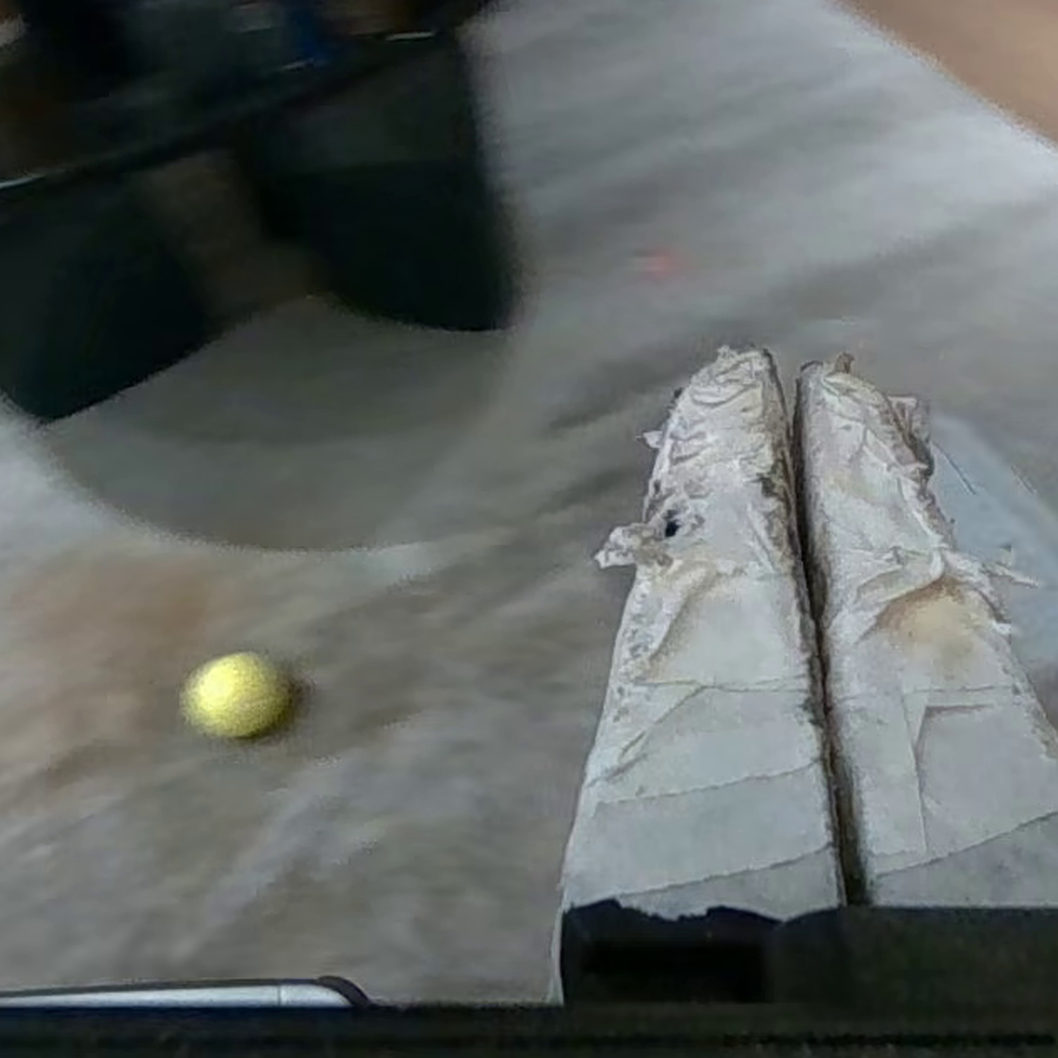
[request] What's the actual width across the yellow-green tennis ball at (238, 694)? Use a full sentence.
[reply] The estimated width of the yellow-green tennis ball at (238, 694) is 0.082 meters.
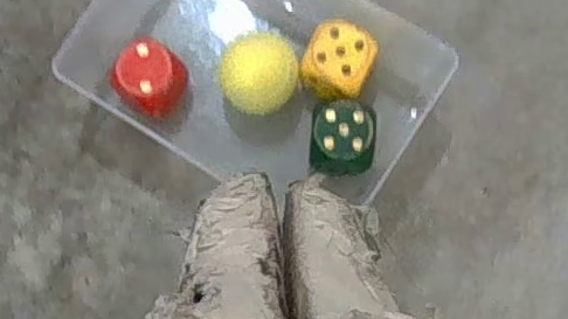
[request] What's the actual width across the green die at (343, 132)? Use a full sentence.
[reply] The estimated width of the green die at (343, 132) is 0.049 meters.
